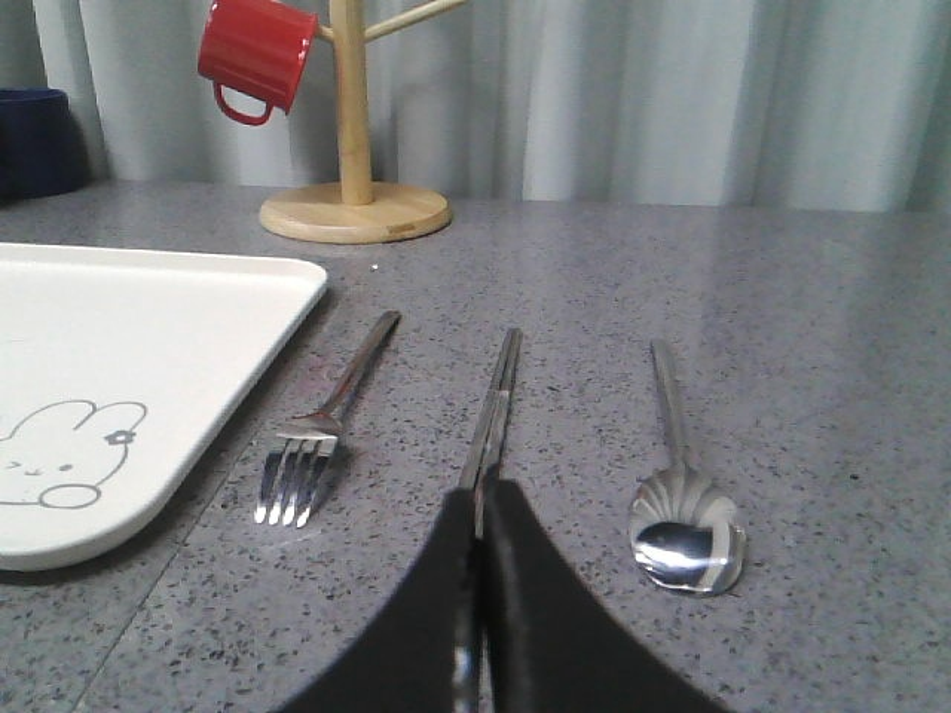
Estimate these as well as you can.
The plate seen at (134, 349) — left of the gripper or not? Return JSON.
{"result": true}

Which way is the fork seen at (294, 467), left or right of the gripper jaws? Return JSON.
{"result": "left"}

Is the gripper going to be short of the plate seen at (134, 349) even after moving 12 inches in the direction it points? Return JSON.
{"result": false}

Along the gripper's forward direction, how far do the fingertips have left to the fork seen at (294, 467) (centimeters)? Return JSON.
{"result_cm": 13.9}

